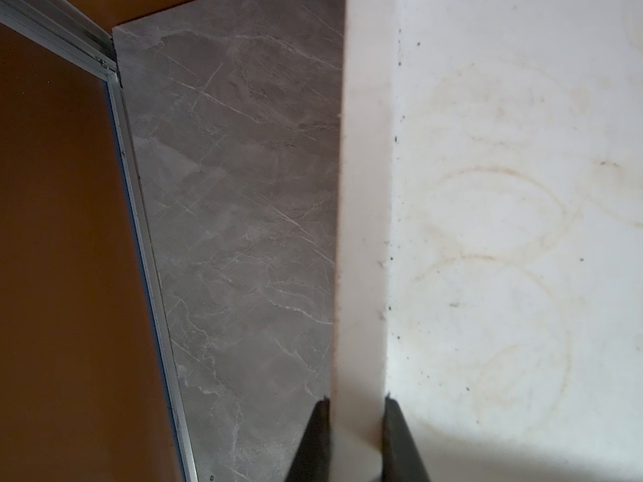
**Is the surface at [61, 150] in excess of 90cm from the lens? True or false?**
False.

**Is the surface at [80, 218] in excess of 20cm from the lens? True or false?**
True.

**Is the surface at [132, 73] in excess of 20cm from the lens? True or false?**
True.

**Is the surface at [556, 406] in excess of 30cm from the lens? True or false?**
False.

